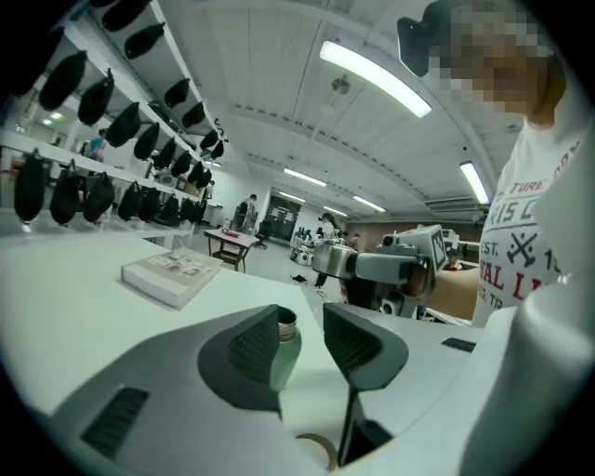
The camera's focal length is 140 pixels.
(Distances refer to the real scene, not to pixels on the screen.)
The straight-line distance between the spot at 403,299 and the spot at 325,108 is 83.7 in.
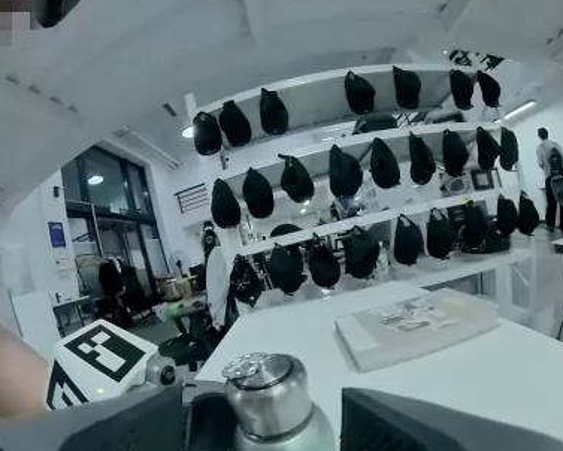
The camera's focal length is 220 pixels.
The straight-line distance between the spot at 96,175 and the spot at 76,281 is 110.4 in.
